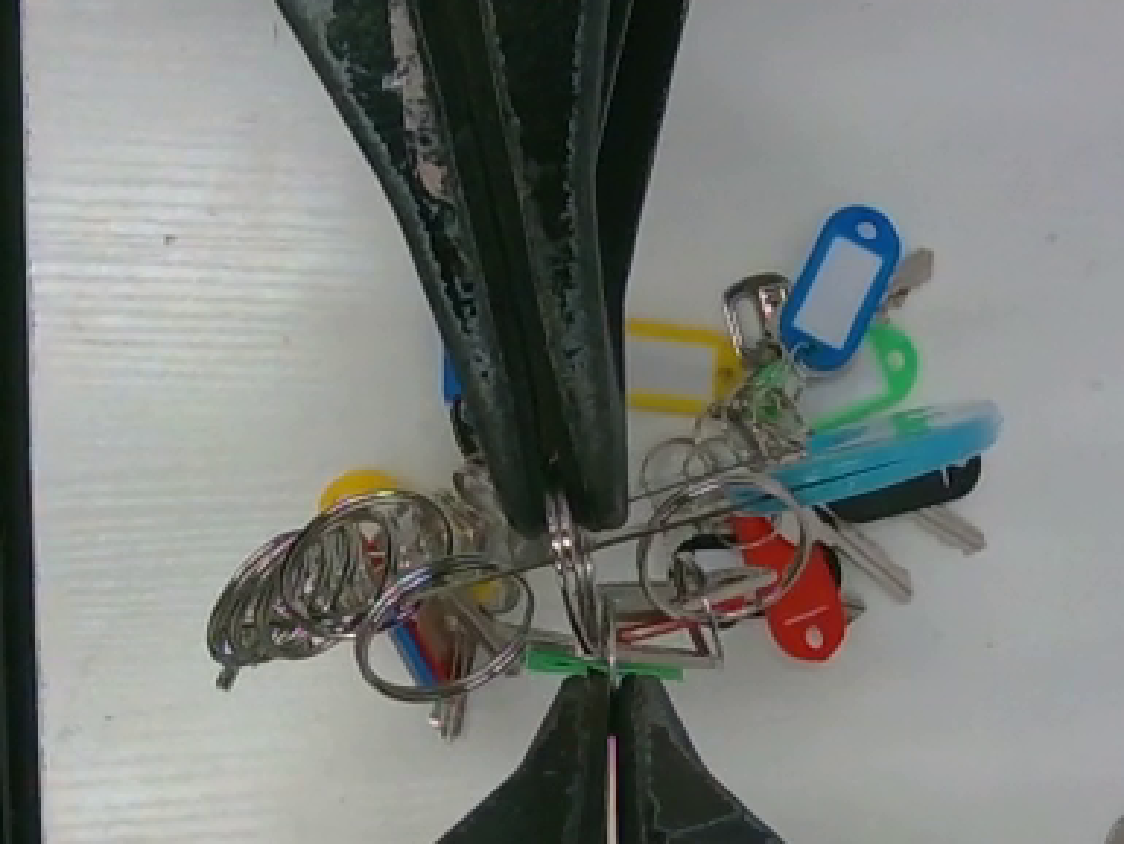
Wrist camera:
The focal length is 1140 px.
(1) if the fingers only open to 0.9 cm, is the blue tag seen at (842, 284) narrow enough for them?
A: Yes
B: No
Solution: B
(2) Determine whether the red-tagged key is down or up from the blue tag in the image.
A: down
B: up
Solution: A
